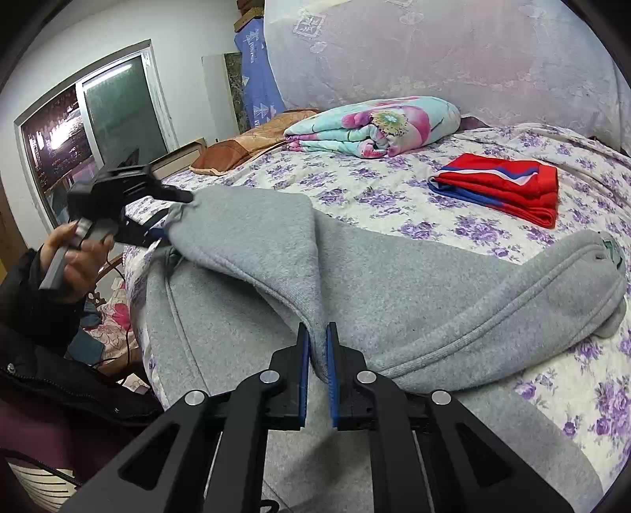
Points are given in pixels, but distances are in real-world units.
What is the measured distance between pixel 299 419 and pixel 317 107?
1231 millimetres

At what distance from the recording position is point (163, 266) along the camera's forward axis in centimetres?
27.2

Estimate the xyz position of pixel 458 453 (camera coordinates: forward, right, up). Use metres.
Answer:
(0.041, 0.037, -0.048)

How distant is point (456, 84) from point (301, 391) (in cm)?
91.1

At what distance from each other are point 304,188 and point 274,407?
412 millimetres

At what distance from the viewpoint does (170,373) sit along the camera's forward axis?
0.157m

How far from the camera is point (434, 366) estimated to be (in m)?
0.116

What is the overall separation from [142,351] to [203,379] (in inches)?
5.59

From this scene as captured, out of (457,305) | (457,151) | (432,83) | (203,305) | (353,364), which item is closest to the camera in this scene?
(353,364)

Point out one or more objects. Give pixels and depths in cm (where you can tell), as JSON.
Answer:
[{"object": "grey sweatpants", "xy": [394, 284]}, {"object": "brown pillow", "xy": [243, 145], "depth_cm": 72.2}, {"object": "folded floral quilt", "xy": [375, 126], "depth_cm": 46.6}, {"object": "window", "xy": [91, 126]}, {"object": "bed sheet", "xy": [355, 188], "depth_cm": 38.6}, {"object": "folded red garment", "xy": [500, 188], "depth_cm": 27.5}]

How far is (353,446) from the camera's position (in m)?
0.114

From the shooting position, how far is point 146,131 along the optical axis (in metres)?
1.179

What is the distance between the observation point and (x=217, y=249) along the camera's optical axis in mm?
186

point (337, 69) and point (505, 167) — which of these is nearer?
point (505, 167)

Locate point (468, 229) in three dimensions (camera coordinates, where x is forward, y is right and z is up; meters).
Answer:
(0.261, 0.191, 0.050)

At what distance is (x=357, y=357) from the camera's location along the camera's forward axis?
93 mm

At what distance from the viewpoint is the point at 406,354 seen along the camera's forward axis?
12.4cm

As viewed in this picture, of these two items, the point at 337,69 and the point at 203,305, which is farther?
the point at 337,69
